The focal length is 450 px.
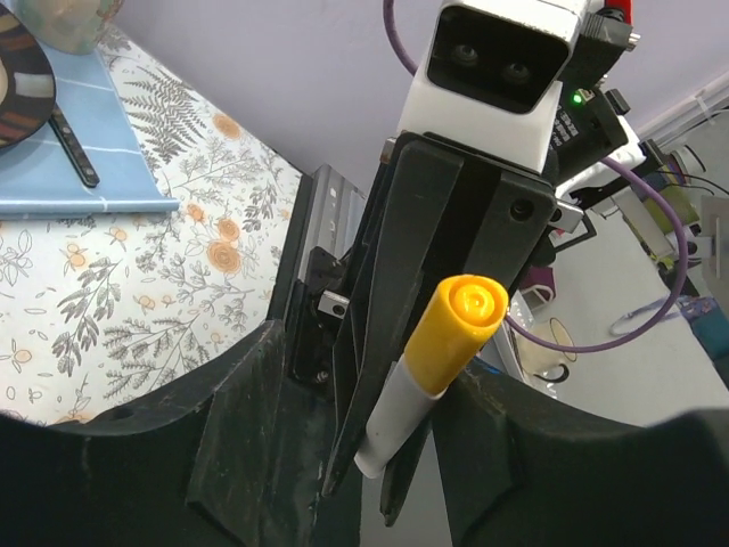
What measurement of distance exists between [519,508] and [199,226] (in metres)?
0.452

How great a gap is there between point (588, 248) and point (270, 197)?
8.454ft

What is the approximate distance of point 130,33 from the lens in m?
0.572

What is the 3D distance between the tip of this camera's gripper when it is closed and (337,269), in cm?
43.4

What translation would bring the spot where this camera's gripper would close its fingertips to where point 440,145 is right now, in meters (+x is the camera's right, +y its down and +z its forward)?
(0.031, -0.065, 0.008)

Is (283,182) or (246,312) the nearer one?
(246,312)

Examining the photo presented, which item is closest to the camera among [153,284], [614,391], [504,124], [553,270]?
[504,124]

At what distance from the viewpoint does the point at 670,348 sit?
2.132 metres

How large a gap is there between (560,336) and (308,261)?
1.719ft

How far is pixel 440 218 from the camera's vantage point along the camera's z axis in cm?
15.7

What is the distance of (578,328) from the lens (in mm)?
2489

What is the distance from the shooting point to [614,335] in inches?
92.09

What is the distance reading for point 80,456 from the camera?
45 millimetres

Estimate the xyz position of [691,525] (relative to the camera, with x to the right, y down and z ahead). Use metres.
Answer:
(0.027, 0.020, 0.035)

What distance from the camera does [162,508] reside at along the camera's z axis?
0.062 meters

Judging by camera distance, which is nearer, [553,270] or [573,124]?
[573,124]

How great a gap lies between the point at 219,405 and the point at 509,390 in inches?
2.20

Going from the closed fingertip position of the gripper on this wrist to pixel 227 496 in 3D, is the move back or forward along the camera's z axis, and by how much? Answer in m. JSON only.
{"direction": "back", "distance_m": 0.062}

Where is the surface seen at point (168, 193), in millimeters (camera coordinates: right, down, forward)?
(-193, -87, 457)

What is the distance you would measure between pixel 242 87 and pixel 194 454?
2.080 feet

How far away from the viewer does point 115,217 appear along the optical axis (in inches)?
15.69

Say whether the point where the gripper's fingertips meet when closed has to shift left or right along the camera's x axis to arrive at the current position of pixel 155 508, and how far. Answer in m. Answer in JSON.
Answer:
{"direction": "left", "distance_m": 0.026}

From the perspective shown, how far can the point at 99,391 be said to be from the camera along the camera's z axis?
12.47 inches

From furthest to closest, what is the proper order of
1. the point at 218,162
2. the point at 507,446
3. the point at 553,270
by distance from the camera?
the point at 553,270 → the point at 218,162 → the point at 507,446

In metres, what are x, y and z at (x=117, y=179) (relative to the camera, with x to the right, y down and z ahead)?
(-0.223, -0.092, 0.417)

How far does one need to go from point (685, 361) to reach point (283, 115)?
2278 millimetres
